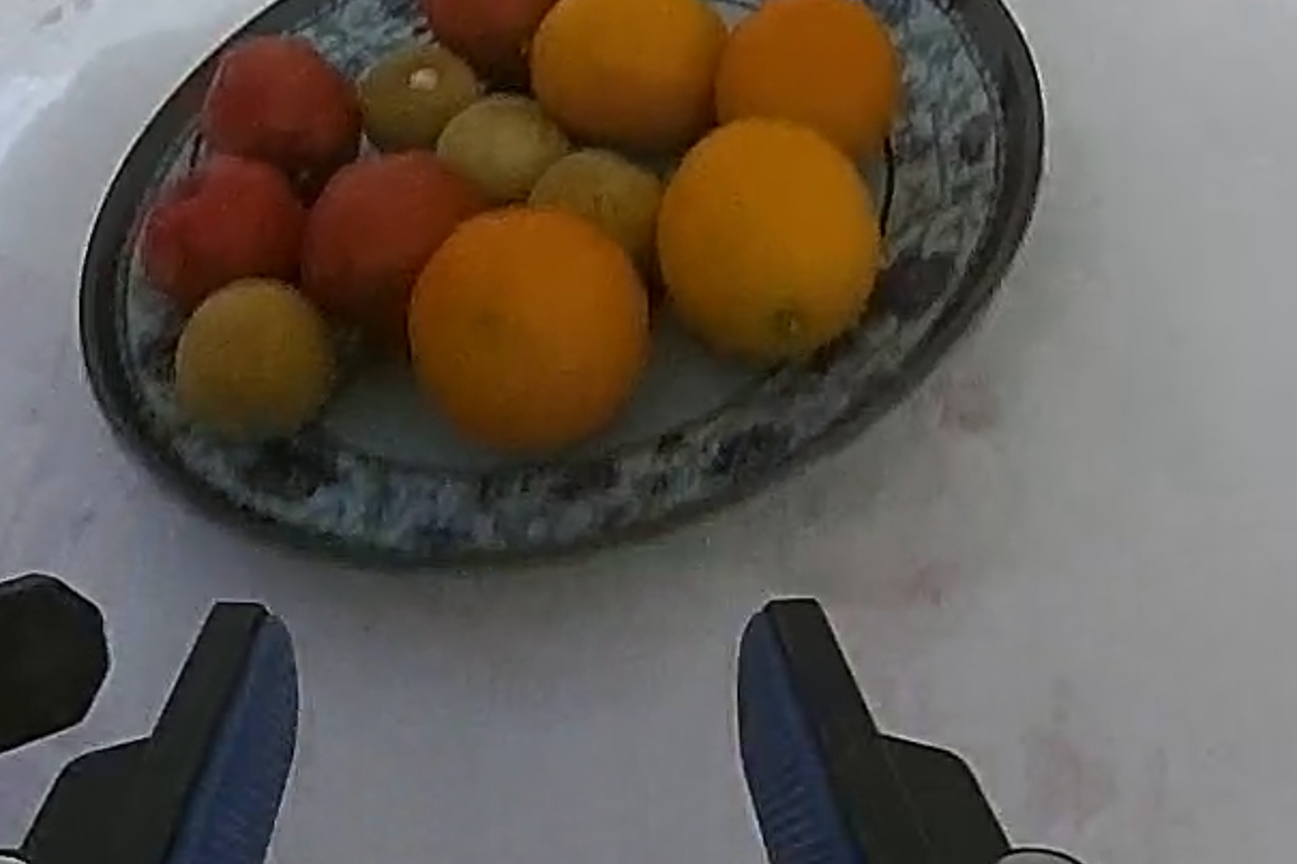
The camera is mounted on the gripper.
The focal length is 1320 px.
The distance from the camera to the blue patterned plate is eight inches.
The z-distance from the camera to the orange @ (526, 322) is seven inches.
